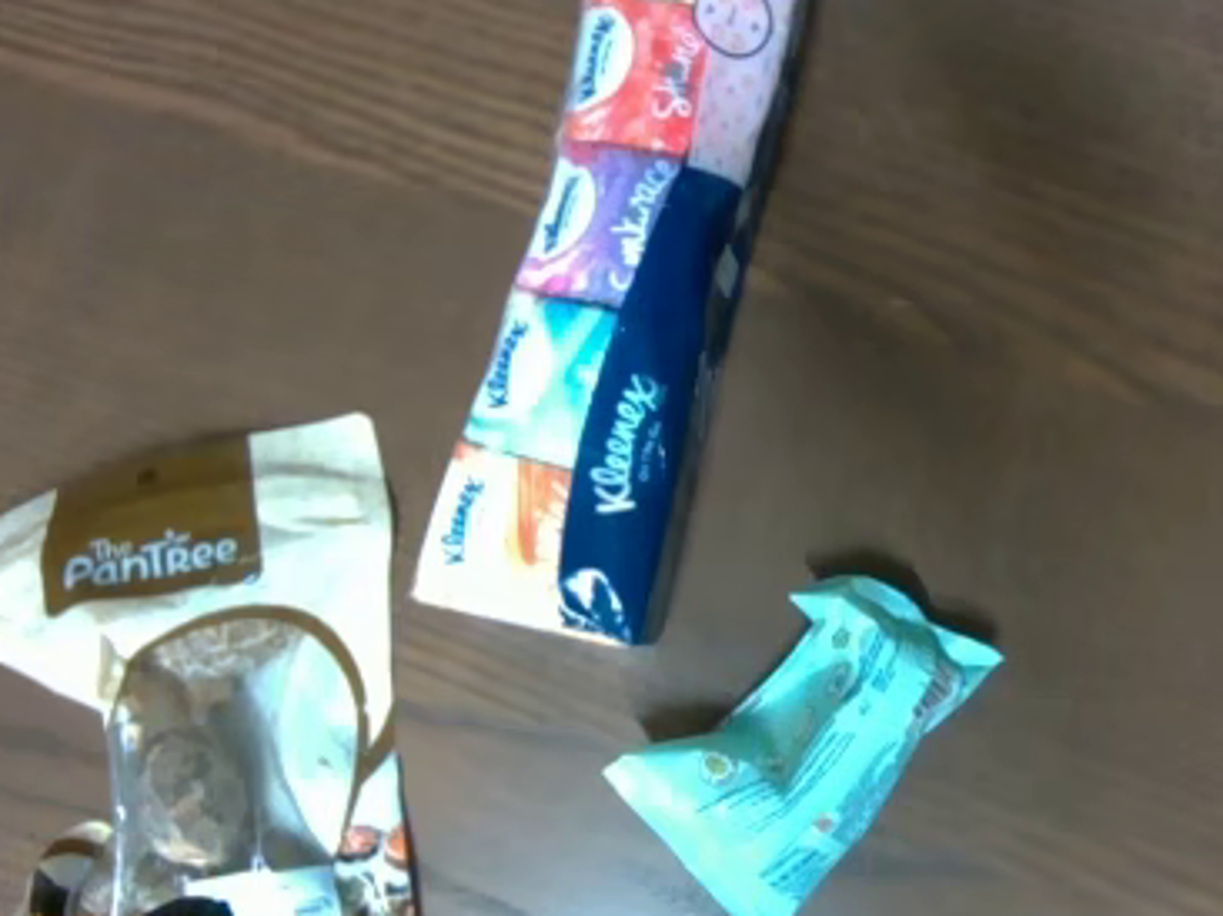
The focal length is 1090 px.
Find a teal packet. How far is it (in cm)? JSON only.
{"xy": [763, 793], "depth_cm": 34.8}
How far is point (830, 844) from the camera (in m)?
0.361
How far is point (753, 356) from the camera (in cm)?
40.7
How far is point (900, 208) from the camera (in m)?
0.410
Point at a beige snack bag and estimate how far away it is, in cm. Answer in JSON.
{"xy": [175, 590], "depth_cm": 36.1}
